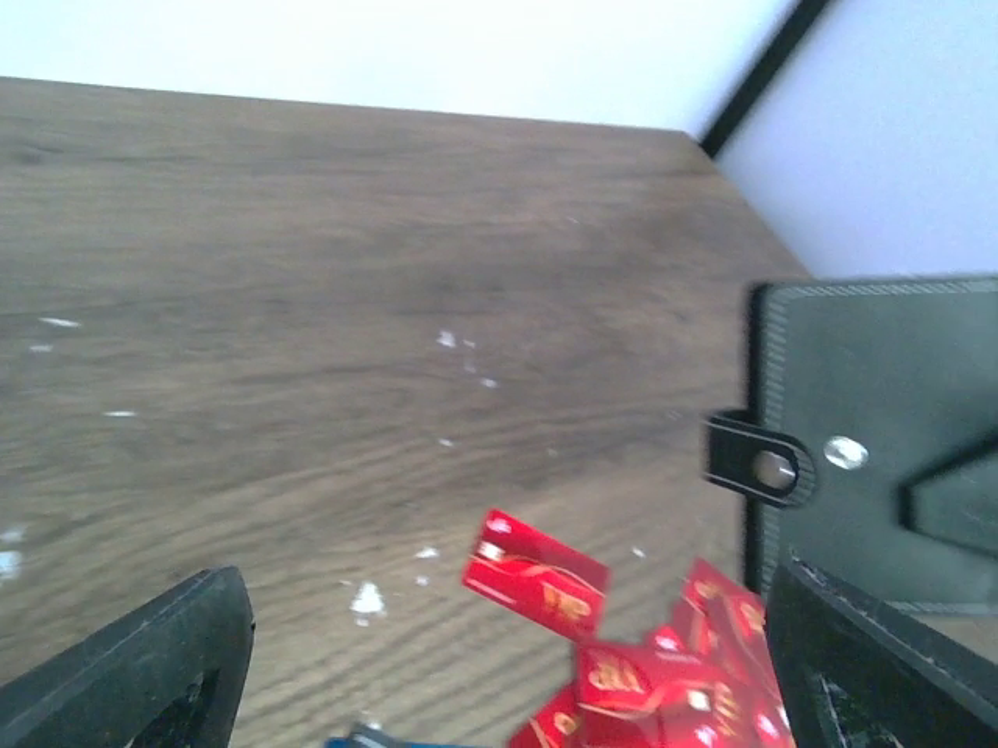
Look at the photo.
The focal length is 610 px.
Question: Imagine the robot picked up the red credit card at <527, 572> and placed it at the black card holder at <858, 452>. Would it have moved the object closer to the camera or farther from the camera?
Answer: Closer.

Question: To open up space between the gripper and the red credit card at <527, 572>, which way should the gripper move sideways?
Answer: Left.

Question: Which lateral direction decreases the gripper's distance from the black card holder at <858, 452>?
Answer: Right.

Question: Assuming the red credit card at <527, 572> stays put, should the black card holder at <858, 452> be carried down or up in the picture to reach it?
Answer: Down.

